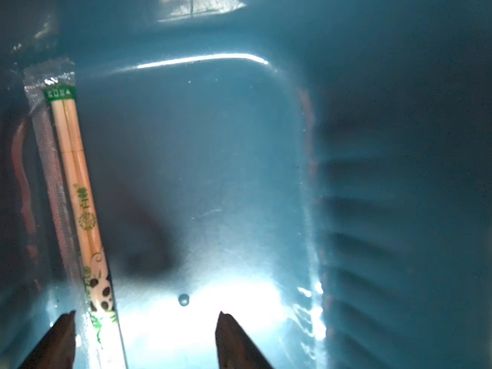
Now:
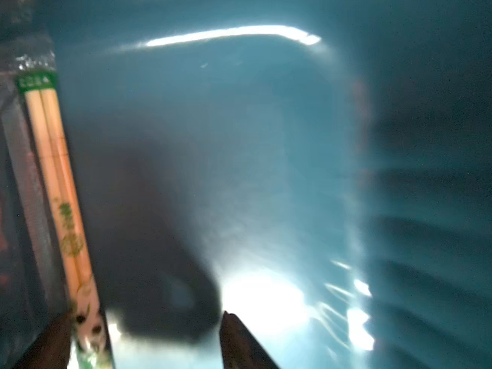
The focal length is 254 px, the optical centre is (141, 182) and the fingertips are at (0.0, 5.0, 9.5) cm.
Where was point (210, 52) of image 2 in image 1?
[194, 72]
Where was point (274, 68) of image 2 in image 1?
[243, 84]
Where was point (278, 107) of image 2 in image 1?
[246, 114]
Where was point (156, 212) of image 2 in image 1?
[153, 196]
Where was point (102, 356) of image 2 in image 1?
[110, 312]
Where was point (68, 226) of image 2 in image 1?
[83, 206]
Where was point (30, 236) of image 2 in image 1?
[53, 215]
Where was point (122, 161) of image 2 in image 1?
[125, 156]
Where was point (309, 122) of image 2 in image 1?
[271, 125]
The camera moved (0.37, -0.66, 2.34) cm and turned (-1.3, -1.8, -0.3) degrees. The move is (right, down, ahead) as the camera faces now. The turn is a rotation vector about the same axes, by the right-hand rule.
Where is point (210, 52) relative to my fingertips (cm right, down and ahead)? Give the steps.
Match in image 1: (194, 72)
Lens distortion: small
With the camera's turn undone = (194, 72) rotated by (1.3, 1.8, 0.3) degrees = (204, 65)
Shift in y = 65 - 52 = 13 px
Pixels from centre = 65 - 182 = -117 px
Depth = (focal length × move down - pixels from centre × move ahead) / shift = (254 × (-0.66) - (-117) × 2.34) / 13 = (-167.64 - (-273.78)) / 13 = 106.14 / 13 = 8.2 cm
Right of the camera ≈ 2.2 cm
Down from the camera ≈ -3.9 cm
From the fingertips = (right, down, depth) - fingertips = (2.2, -3.9, 8.2) - (0.0, 5.0, 9.5) = (2.2, -8.9, -1.3) cm
Is that point where the fingertips would close? no
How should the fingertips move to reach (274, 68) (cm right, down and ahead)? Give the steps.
Match in image 1: (243, 84)
Lens distortion: small
With the camera's turn undone = (243, 84) rotated by (1.3, 1.8, 0.3) degrees = (254, 77)
Shift in x = 254 - 274 = -20 px
Pixels from centre = 254 - 141 = 113 px
Depth = (focal length × move right - pixels from centre × move ahead) / shift = (254 × 0.37 - 113 × 2.34) / (-20) = (93.98 - 264.42) / (-20) = -170.44 / (-20) = 8.5 cm
Right of the camera ≈ 4.5 cm
Down from the camera ≈ -3.6 cm
From the fingertips = (right, down, depth) - fingertips = (4.5, -3.6, 8.5) - (0.0, 5.0, 9.5) = (4.5, -8.6, -1.0) cm
Is that point where the fingertips would close? no
